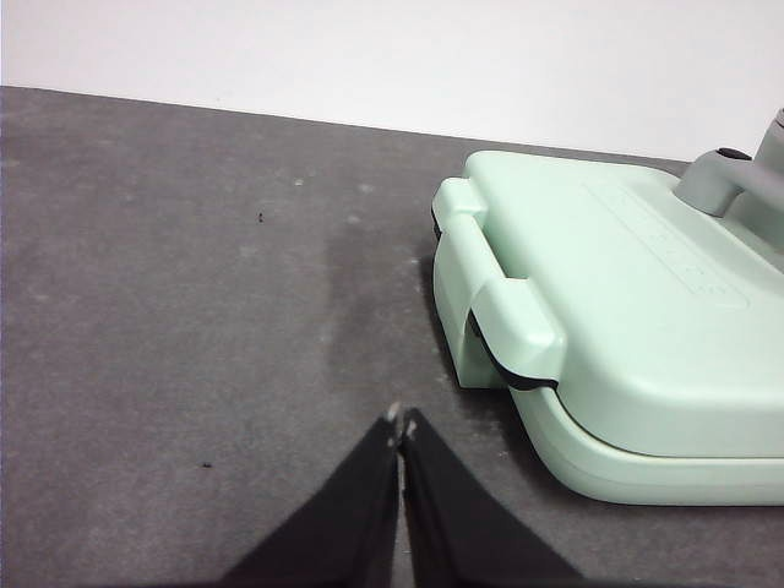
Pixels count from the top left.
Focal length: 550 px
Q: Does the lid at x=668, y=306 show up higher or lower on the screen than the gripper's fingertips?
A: higher
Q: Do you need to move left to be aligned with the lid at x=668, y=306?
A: nope
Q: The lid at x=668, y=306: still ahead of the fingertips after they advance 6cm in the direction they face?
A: yep
